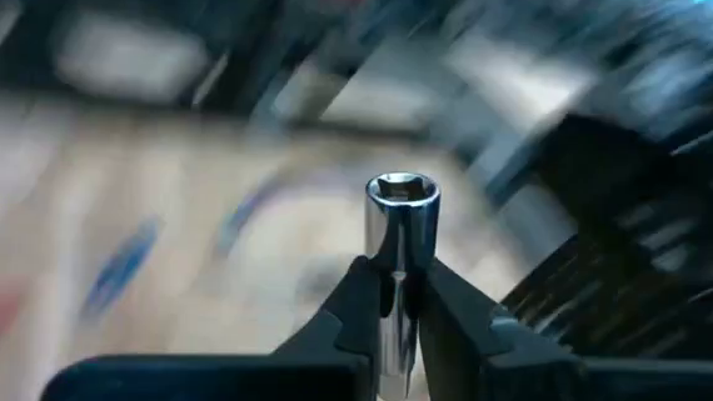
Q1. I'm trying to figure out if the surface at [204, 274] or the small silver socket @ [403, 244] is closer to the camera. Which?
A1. The small silver socket @ [403, 244] is closer to the camera.

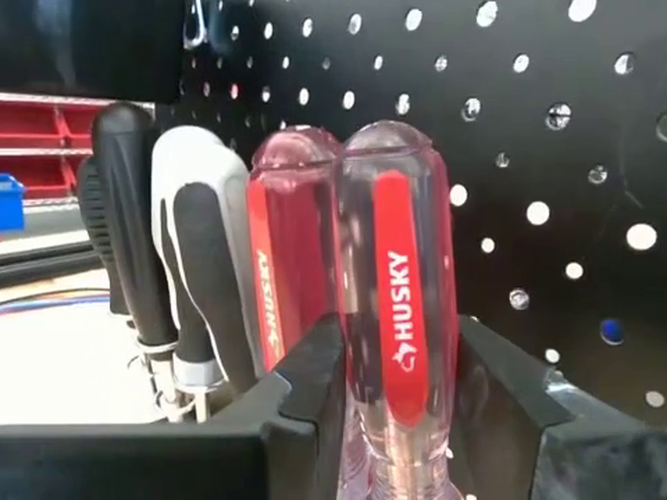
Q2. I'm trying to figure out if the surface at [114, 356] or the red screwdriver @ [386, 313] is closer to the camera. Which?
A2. The red screwdriver @ [386, 313] is closer to the camera.

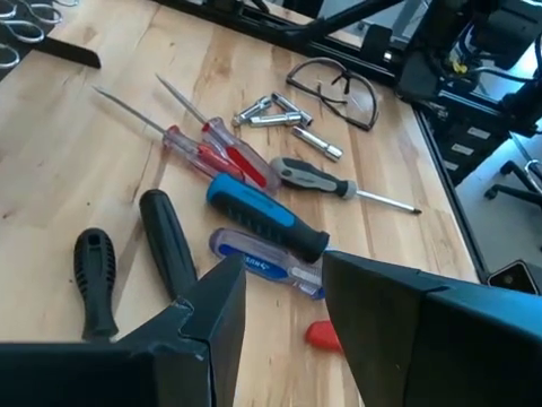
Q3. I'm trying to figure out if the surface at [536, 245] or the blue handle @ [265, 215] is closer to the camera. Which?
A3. The blue handle @ [265, 215] is closer to the camera.

